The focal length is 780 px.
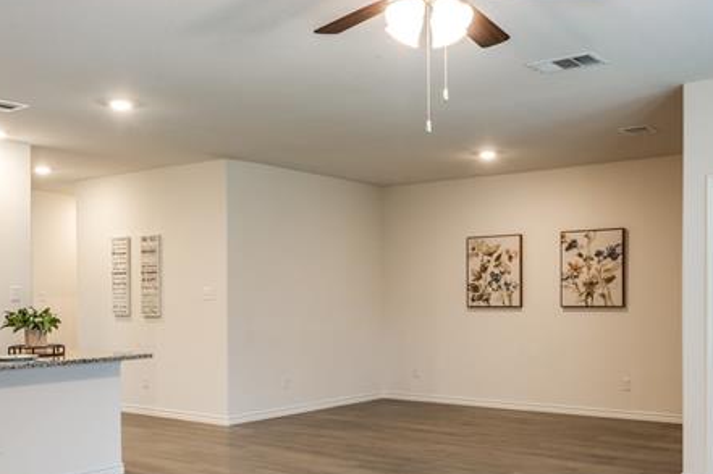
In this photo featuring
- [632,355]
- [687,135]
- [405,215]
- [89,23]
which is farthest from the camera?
[405,215]

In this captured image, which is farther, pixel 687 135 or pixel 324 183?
pixel 324 183

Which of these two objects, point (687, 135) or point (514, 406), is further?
point (514, 406)

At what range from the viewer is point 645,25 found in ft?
14.0

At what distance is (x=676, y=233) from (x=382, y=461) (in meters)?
4.04

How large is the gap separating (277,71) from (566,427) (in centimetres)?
461

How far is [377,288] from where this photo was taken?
396 inches

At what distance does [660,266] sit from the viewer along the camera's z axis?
26.3 ft

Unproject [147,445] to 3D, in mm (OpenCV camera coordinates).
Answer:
(-1831, 1859, 6864)

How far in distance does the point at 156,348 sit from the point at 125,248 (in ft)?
3.96

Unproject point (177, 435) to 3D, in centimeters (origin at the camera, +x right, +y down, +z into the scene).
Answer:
(-168, 189, 732)

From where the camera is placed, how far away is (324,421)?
26.6 ft

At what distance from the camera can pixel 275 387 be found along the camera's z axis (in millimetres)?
8441

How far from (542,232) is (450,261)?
1245mm

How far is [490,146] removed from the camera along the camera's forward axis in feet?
25.0

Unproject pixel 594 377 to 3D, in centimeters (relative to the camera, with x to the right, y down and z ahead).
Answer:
(261, 155, 833)

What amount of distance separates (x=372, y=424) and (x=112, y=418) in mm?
2980

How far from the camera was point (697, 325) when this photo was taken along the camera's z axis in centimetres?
510

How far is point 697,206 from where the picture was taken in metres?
5.15

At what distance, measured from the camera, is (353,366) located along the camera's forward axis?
31.3ft

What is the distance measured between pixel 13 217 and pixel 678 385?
21.7 ft

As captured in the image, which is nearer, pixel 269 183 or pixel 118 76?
pixel 118 76

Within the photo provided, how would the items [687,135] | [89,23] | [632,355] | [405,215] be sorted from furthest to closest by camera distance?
[405,215] → [632,355] → [687,135] → [89,23]
